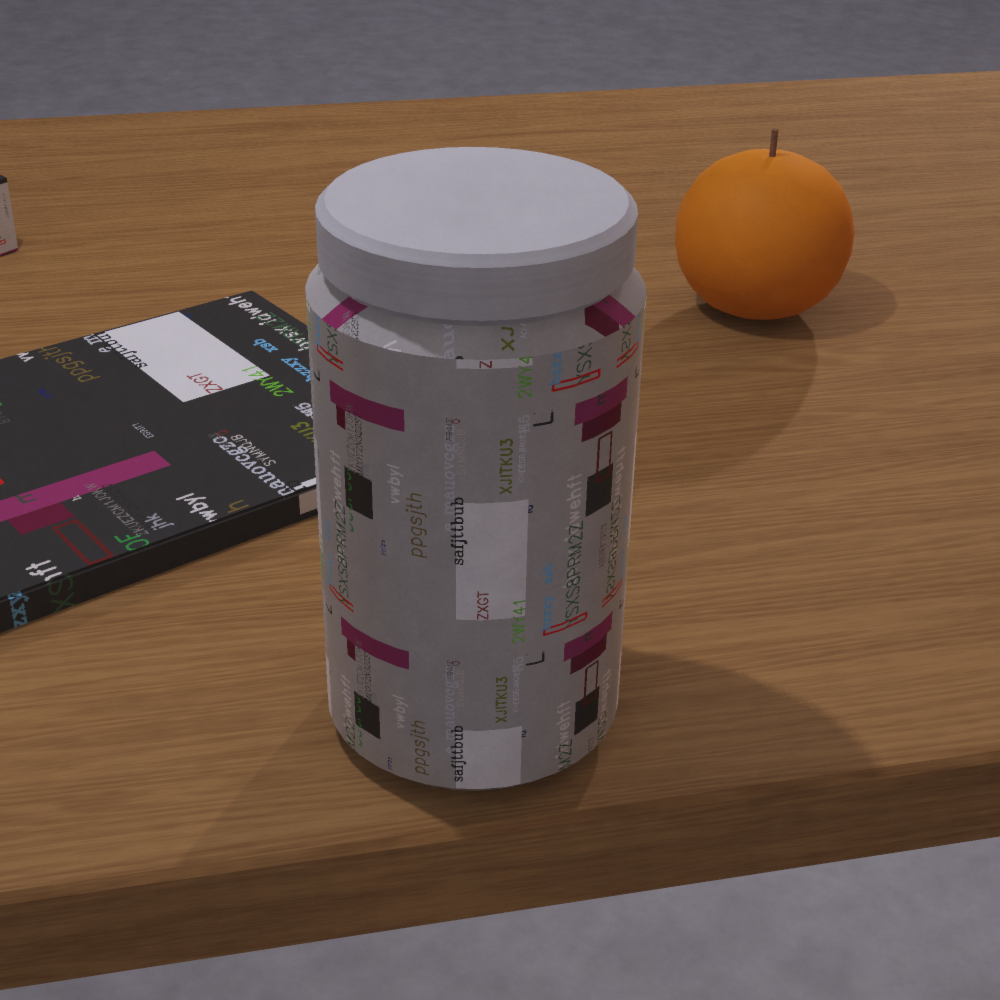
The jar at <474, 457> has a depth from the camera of 31cm.
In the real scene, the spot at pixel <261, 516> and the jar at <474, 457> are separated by 16cm, point to point.
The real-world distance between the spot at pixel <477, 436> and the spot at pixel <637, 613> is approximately 14cm.
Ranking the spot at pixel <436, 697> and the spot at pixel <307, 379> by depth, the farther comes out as the spot at pixel <307, 379>.
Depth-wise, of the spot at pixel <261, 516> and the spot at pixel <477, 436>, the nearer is the spot at pixel <477, 436>.
